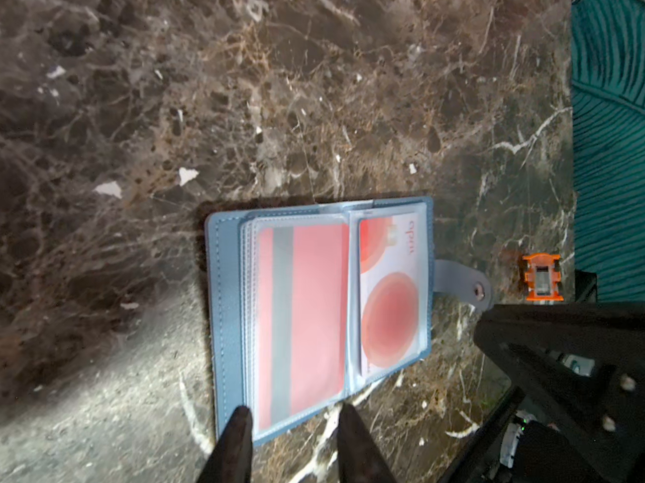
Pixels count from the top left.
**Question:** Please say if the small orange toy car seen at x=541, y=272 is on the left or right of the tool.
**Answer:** right

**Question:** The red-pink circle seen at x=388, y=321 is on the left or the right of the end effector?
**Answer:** right

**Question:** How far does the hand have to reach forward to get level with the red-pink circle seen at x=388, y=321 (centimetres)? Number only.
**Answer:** 9.4

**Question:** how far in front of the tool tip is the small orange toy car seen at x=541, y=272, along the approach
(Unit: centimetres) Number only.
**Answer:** 20.4

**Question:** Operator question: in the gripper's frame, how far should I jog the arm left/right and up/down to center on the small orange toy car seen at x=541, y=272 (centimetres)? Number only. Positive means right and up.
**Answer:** [24.2, -8.7]

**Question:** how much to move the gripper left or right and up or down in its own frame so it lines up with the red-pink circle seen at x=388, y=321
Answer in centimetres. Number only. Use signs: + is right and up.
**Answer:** [6.0, -4.7]

